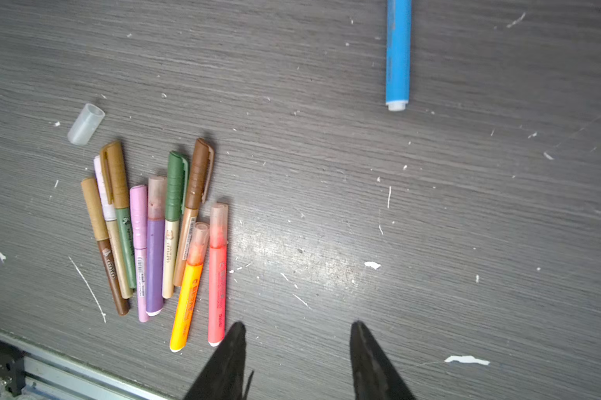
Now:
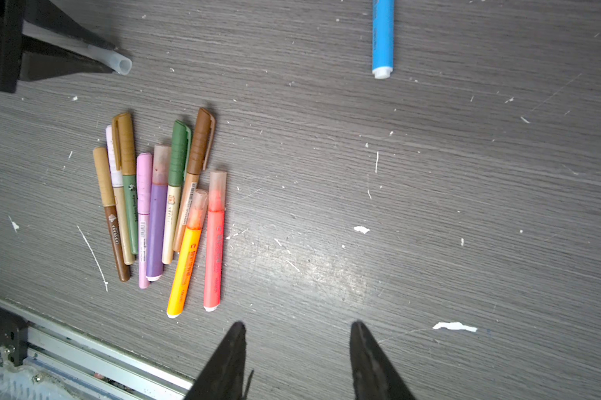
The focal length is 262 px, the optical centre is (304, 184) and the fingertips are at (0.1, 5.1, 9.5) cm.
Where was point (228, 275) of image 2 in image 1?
[232, 309]
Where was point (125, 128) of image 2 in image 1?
[116, 160]
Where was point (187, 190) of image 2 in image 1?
[186, 224]
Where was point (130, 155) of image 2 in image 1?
[123, 188]
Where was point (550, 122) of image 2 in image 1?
[575, 158]
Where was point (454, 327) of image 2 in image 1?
[466, 360]
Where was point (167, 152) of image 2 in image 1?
[162, 185]
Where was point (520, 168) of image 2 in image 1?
[540, 205]
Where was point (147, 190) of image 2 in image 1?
[143, 225]
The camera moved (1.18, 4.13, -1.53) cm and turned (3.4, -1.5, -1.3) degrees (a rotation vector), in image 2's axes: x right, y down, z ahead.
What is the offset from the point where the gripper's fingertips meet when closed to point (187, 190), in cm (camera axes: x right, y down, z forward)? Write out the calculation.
Same point in image 1: (186, 224)
Lens distortion: small
Without the rotation = (186, 224) rotated by (-3.4, 1.5, 1.3) degrees = (192, 237)
Shift in y = 237 - 190 = 47 px
Pixels from centre = 237 - 184 = 53 px
Depth = (focal length * move down - pixels from centre * move ahead) / shift = (262 * 4.13 - 53 * (-1.53)) / 47 = (1082.06 - (-81.09)) / 47 = 1163.15 / 47 = 24.7 cm
Right of the camera = (x - centre x) * depth / focal length = (187 - 304) * 24.7 / 262 = -11.0 cm
Down from the camera = (y - centre y) * depth / focal length = (190 - 184) * 24.7 / 262 = 0.6 cm
From the fingertips = (right, down, depth) - fingertips = (-11.0, 0.6, 24.7) - (0.1, 5.1, 9.5) = (-11.1, -4.5, 15.2) cm
Would the fingertips close on that exact spot? no
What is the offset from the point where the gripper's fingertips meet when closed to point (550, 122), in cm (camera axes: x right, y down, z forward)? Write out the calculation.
Same point in image 1: (575, 158)
Lens distortion: small
Without the rotation = (575, 158) rotated by (-3.4, 1.5, 1.3) degrees = (589, 179)
Shift in y = 179 - 122 = 57 px
Pixels from centre = 179 - 184 = -5 px
Depth = (focal length * move down - pixels from centre * move ahead) / shift = (262 * 4.13 - (-5) * (-1.53)) / 57 = (1082.06 - 7.65) / 57 = 1074.41 / 57 = 18.8 cm
Right of the camera ~ 17.8 cm
Down from the camera ~ -4.2 cm
From the fingertips = (right, down, depth) - fingertips = (17.8, -4.2, 18.8) - (0.1, 5.1, 9.5) = (17.7, -9.3, 9.3) cm
Would the fingertips close on that exact spot? no
